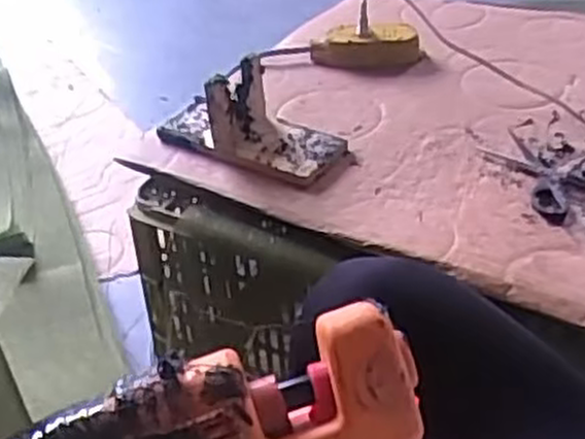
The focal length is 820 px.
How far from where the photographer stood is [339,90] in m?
0.953

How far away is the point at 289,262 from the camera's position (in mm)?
810

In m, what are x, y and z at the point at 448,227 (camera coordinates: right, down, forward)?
(0.143, 0.007, 0.754)

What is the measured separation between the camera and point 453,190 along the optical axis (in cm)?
80.1

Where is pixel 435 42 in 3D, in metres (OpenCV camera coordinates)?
(0.176, -0.218, 1.017)

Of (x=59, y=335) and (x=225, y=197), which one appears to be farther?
(x=59, y=335)

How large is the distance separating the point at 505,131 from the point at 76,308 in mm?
613

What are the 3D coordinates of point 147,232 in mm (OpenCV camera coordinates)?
(-155, 14, 886)

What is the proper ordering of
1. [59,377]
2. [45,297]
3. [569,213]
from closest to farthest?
[569,213]
[59,377]
[45,297]

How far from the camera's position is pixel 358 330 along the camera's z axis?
0.906ft

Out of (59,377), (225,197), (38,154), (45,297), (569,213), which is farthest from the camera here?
(38,154)

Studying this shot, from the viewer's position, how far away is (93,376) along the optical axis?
1030 millimetres

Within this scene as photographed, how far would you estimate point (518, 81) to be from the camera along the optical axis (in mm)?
950

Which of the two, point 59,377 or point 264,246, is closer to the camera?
point 264,246

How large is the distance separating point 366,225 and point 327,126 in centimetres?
17.1

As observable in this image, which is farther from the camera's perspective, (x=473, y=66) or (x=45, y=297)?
(x=45, y=297)

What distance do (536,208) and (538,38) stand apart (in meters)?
0.360

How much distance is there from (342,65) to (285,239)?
0.291 metres

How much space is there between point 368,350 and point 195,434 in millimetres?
63

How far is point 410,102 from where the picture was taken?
0.926 m

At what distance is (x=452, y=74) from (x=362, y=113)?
0.476ft

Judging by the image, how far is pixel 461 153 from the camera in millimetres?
850

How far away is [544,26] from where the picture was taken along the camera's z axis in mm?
1057
